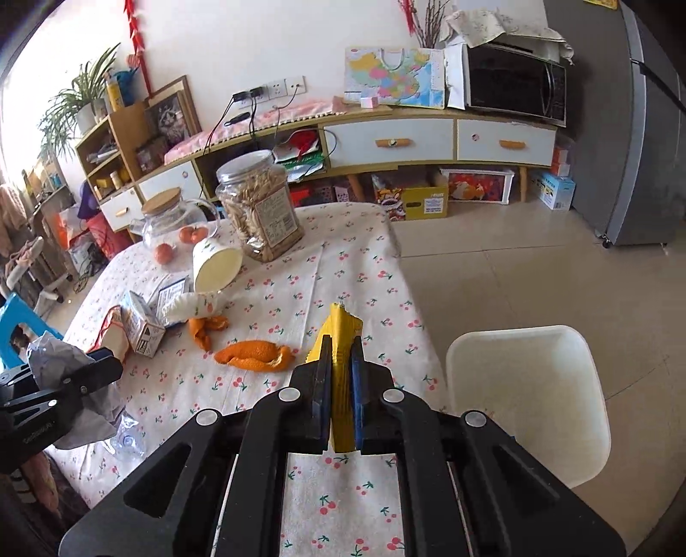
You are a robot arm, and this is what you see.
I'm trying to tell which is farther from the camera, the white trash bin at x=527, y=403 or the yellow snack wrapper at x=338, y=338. The white trash bin
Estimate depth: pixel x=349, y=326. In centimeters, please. 11.0 centimeters
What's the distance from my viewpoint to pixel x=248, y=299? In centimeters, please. 34.4 centimeters
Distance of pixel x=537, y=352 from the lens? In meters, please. 0.302 meters
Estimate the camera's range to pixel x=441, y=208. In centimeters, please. 93.6 centimeters
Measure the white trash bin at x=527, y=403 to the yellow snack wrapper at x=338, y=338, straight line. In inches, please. 18.7 inches
